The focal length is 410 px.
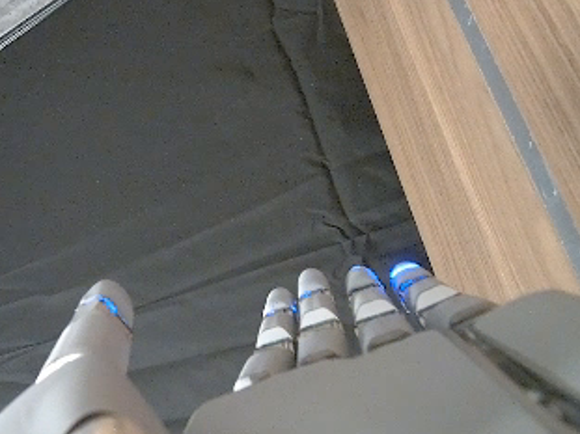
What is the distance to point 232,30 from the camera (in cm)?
79.8

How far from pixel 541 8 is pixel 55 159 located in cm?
87.0

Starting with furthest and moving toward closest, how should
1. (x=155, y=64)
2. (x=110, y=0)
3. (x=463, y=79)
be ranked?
(x=110, y=0) > (x=155, y=64) > (x=463, y=79)

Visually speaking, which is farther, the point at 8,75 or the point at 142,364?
the point at 8,75

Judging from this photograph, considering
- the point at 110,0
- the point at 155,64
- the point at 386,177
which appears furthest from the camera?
the point at 110,0

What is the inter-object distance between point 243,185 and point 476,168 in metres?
0.423

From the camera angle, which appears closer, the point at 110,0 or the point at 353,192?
the point at 353,192

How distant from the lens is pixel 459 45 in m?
0.332

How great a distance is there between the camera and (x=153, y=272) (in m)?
0.707

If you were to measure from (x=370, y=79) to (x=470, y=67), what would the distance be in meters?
0.258

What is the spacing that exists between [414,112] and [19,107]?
0.911 m

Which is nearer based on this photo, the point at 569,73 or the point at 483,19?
the point at 569,73

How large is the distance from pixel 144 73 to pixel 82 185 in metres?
0.248

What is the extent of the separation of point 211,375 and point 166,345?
94 mm

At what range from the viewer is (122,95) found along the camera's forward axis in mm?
838

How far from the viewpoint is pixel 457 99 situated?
35.4 centimetres

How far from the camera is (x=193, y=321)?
66.9cm

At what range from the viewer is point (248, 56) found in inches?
30.43

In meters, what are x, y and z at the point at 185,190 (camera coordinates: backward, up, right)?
(-0.739, 0.043, -0.195)

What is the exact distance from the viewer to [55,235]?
777 mm

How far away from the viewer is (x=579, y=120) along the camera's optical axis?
0.776ft

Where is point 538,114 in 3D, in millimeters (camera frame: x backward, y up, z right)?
(-265, 50, 132)

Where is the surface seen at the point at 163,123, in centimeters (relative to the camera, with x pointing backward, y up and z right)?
(-79.1, 16.7, -25.2)
